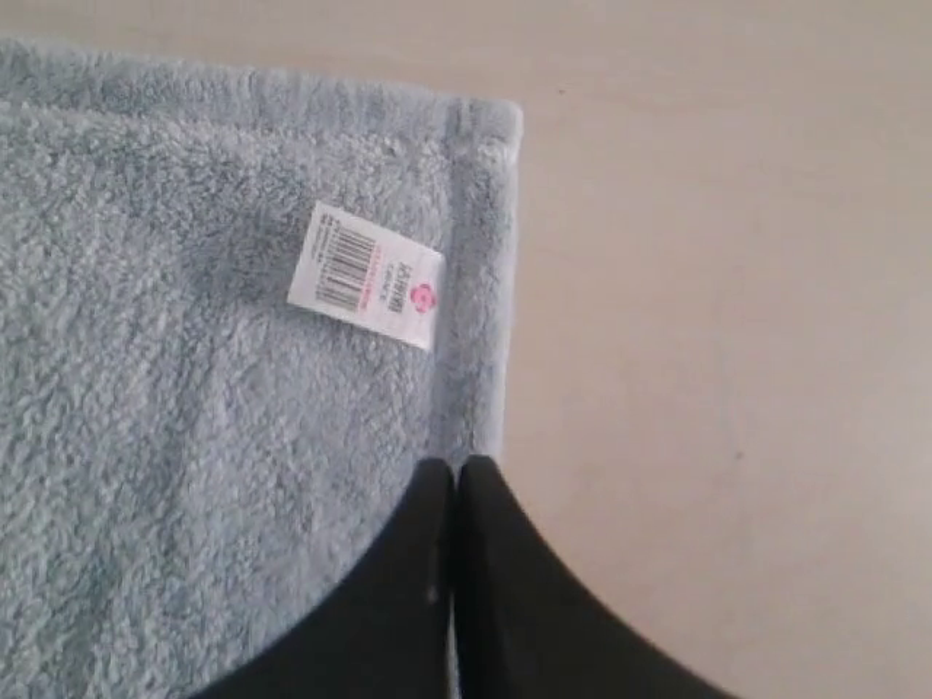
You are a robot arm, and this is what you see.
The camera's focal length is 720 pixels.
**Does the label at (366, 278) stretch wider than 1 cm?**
Yes

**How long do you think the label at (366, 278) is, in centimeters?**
4.3 cm

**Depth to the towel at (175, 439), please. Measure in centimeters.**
19.5 cm

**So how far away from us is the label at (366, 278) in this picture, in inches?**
8.3 in

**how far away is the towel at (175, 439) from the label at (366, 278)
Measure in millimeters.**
68 mm

